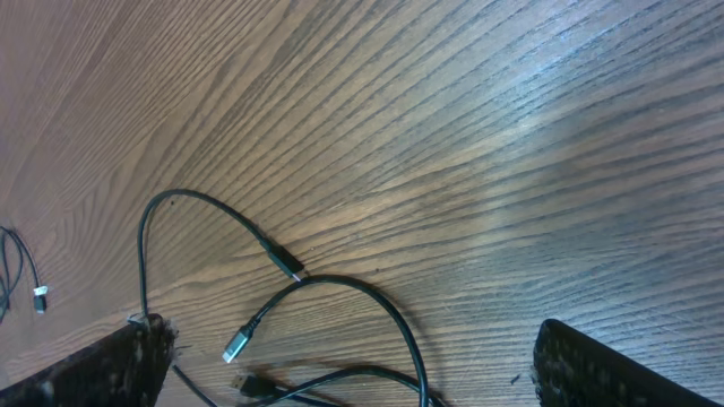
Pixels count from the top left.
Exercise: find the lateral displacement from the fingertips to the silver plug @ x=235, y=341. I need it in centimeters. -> Left 10 centimeters.
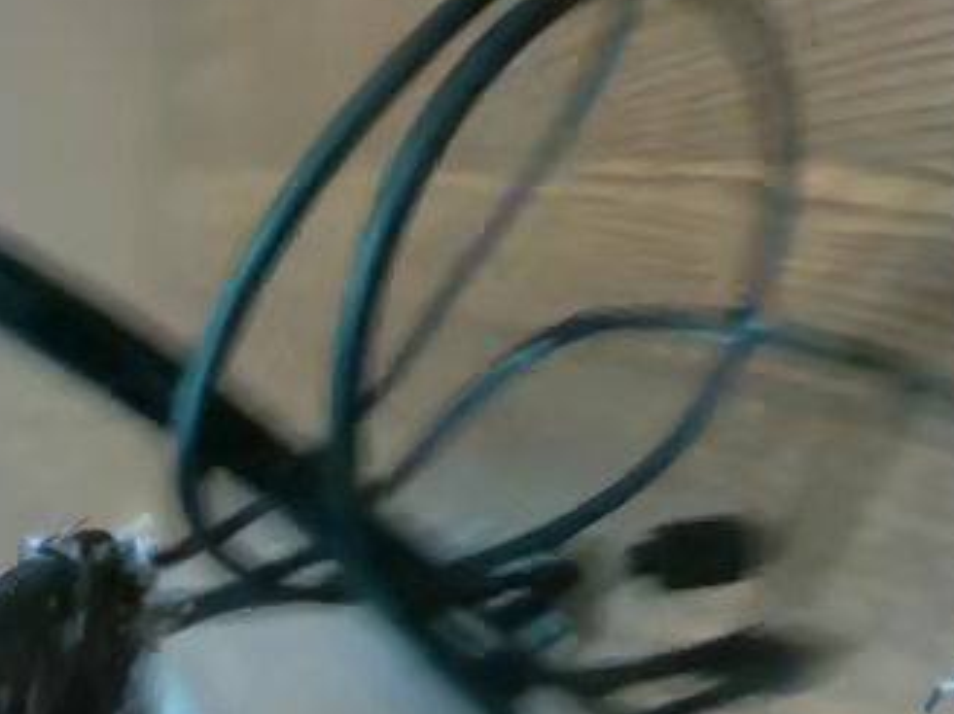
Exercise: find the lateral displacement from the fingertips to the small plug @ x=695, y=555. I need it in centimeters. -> Right 4 centimeters.
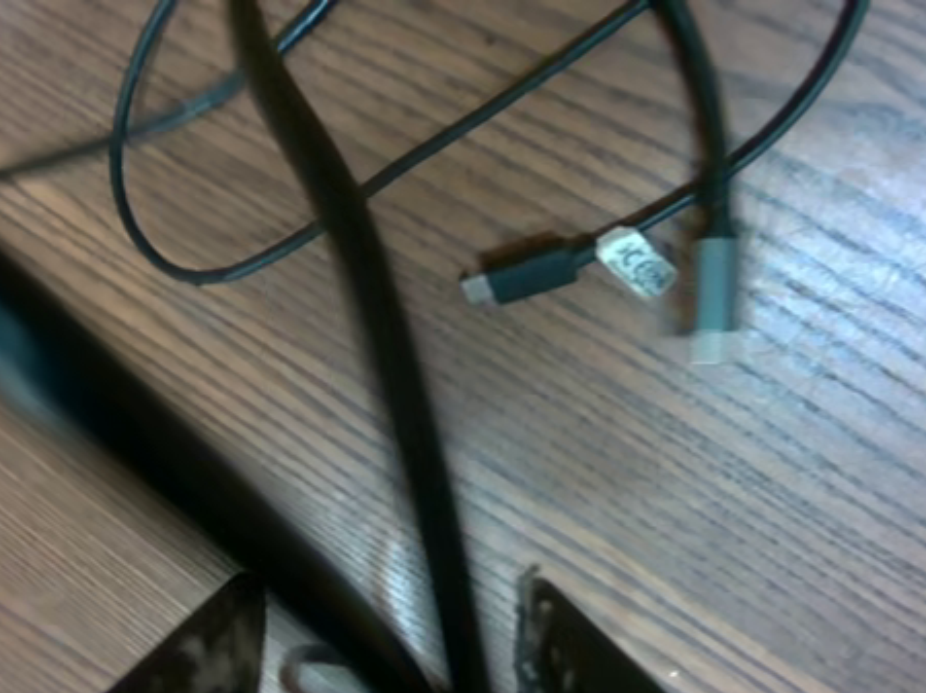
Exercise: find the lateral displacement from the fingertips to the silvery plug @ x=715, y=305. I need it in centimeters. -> Right 8 centimeters.
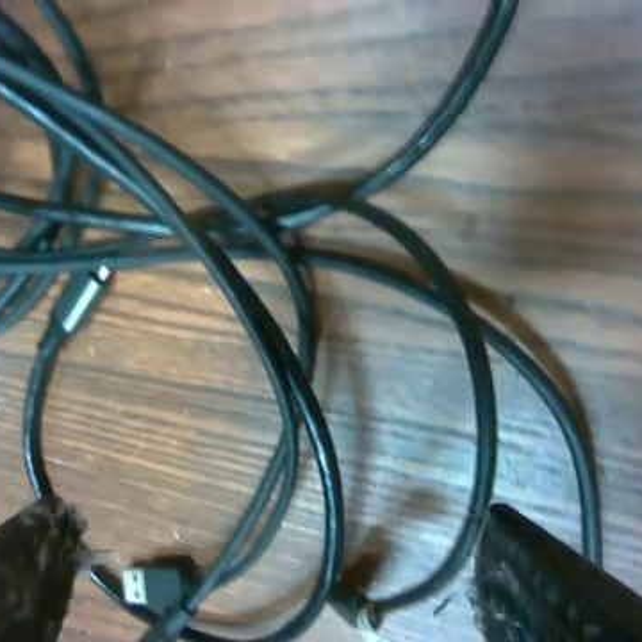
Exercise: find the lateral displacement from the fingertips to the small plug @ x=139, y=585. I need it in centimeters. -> Left 5 centimeters.
